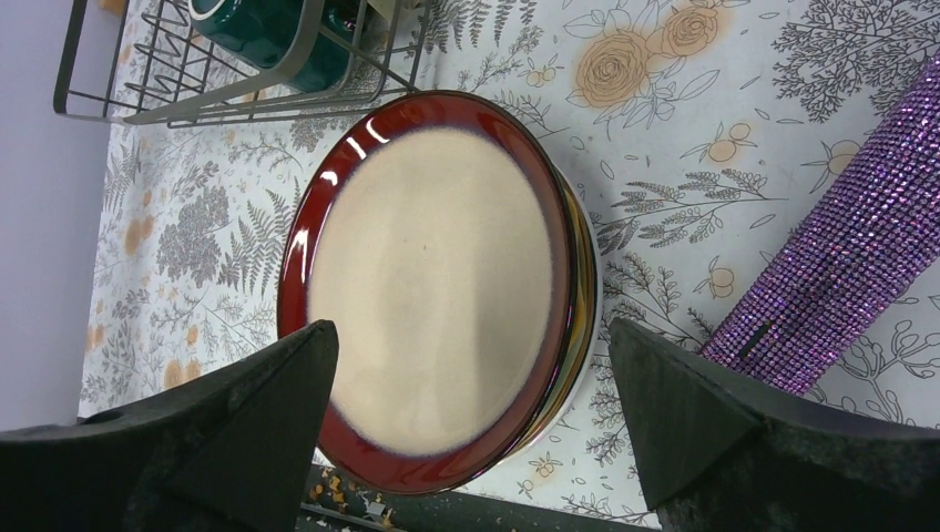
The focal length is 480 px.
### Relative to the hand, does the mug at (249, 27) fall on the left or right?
My answer: left.

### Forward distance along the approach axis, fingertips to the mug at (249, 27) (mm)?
Something like 229 mm.

